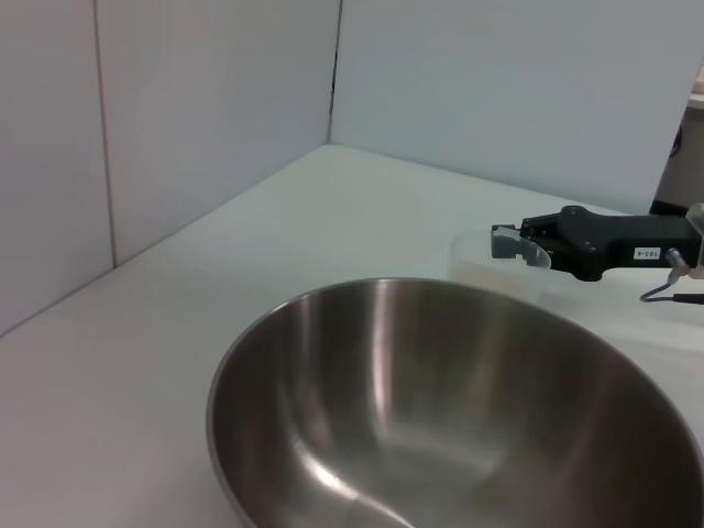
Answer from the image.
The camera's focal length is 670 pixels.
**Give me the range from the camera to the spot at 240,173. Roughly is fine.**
Depth: 68 cm.

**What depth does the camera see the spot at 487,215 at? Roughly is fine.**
The depth is 71 cm.

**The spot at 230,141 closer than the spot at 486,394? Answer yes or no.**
No

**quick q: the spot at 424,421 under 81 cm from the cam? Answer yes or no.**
Yes

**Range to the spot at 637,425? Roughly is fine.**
Its depth is about 34 cm.

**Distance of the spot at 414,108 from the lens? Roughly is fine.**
Roughly 80 cm from the viewpoint.

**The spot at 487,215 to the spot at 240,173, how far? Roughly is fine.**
Straight line: 26 cm.

